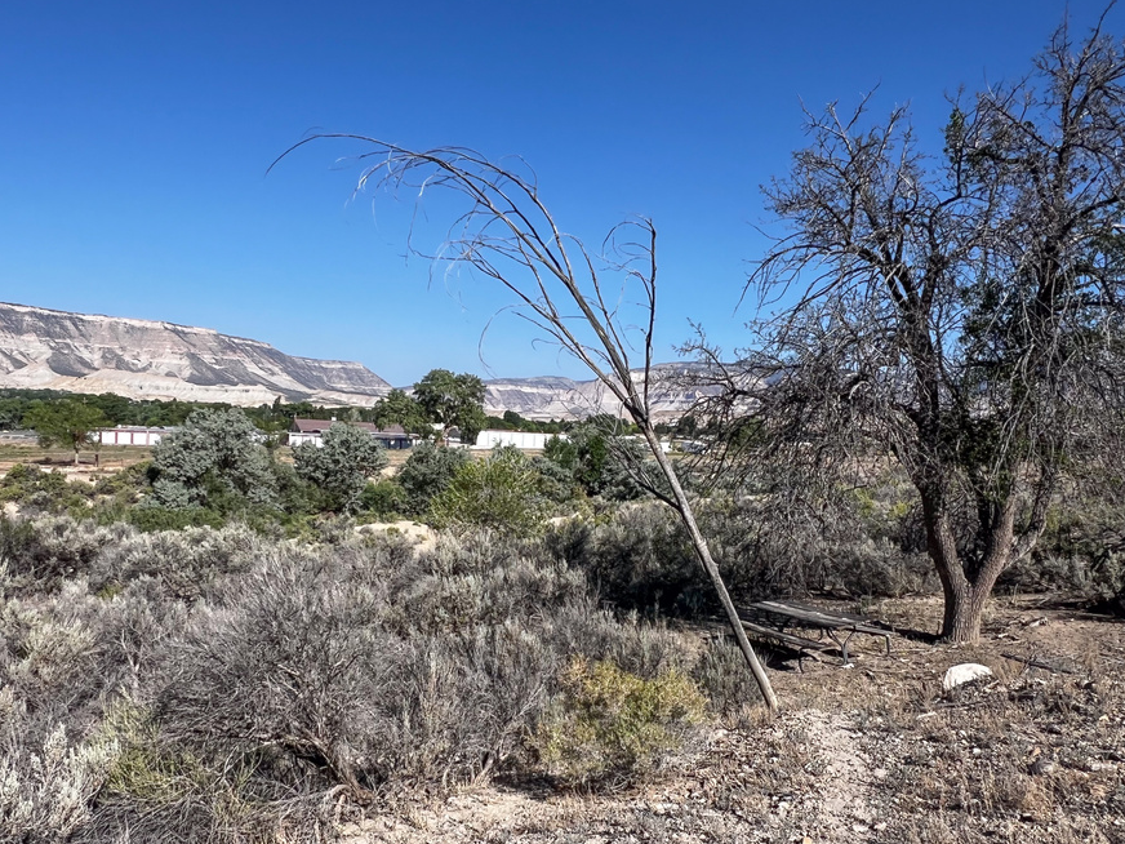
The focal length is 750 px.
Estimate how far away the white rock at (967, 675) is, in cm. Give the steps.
Edges: (942, 685), (991, 670)
Real size ≈ 38.1 cm
Size in pixels = √((991 - 942)² + (685 - 670)²) = 51 px
Distance = focal length × real size / size in pixels = 750 × 38.1 / 51 = 560.3 cm
